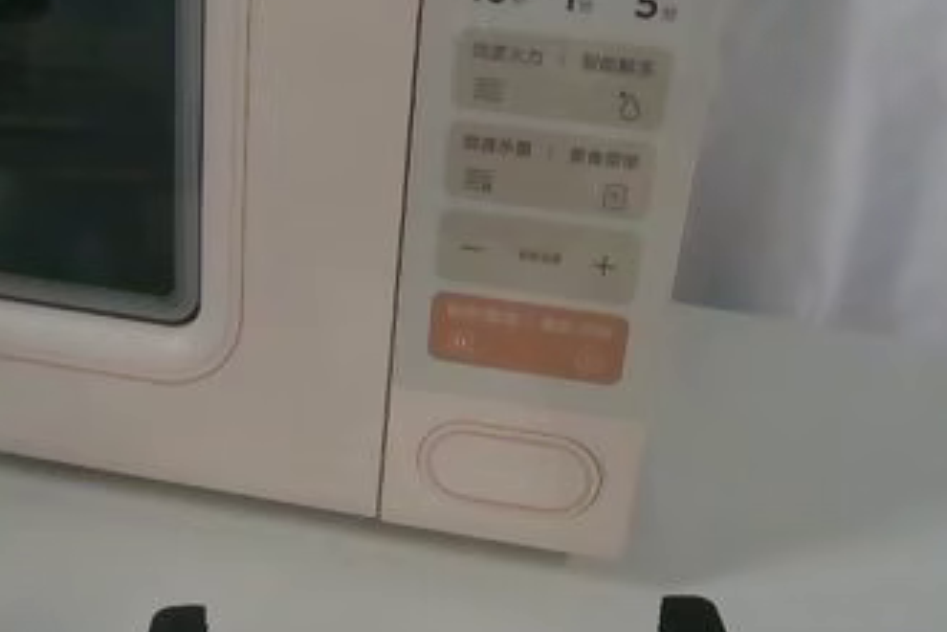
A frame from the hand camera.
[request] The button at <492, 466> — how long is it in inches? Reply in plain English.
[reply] It measures roughly 2.3 inches.
